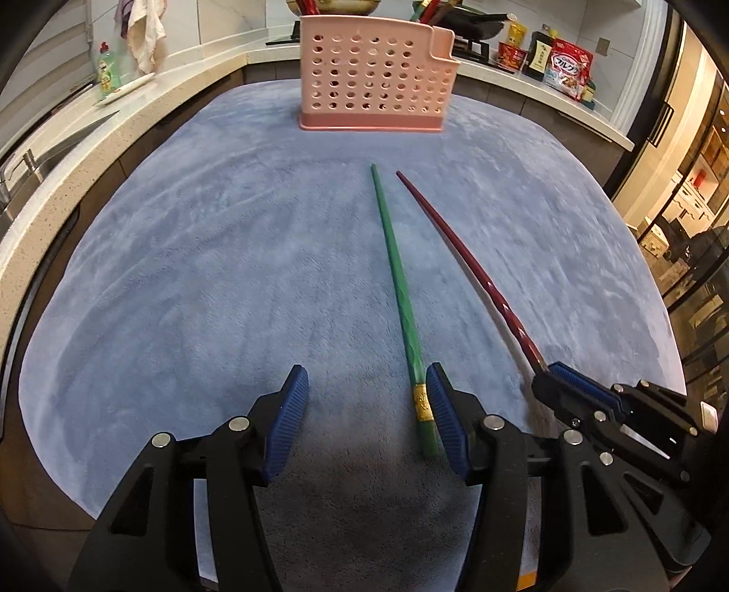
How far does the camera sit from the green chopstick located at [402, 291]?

About 6.8 in.

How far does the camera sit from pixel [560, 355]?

About 6.3 in.

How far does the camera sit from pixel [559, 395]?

About 4.5 in.

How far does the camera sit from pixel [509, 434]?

About 2.6 in.

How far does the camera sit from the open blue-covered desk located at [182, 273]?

About 6.5 in.

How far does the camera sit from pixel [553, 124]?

About 24.2 in.

